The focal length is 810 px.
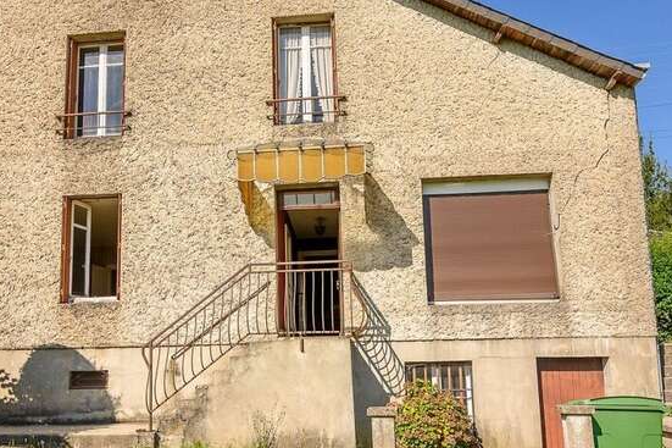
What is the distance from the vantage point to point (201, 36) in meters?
12.5

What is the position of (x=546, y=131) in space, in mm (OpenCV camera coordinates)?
(3060, -1377, 11964)

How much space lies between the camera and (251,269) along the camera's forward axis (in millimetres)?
11888

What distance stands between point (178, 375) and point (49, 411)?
200 centimetres

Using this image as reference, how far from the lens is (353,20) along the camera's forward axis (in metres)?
12.4

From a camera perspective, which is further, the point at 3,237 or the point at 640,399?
the point at 3,237

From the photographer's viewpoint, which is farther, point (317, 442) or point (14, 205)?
point (14, 205)

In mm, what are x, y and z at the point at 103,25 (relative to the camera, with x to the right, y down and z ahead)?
(-3808, -3244, 12706)

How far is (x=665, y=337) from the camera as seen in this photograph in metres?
20.3

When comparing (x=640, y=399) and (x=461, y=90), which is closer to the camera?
(x=640, y=399)

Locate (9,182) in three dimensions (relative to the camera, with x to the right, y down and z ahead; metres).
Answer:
(-5.12, -0.65, 12.31)

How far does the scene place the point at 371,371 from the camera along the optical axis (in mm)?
11716

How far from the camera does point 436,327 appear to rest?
11.8 meters

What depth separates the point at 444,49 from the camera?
40.1ft

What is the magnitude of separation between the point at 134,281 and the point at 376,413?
14.8 ft

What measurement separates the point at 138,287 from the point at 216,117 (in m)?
2.82

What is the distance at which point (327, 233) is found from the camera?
15.4m

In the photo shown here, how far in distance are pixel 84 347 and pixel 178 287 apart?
1.62 metres

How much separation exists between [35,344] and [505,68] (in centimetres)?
808

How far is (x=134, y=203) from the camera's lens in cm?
1223

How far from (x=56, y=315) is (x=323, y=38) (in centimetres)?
591
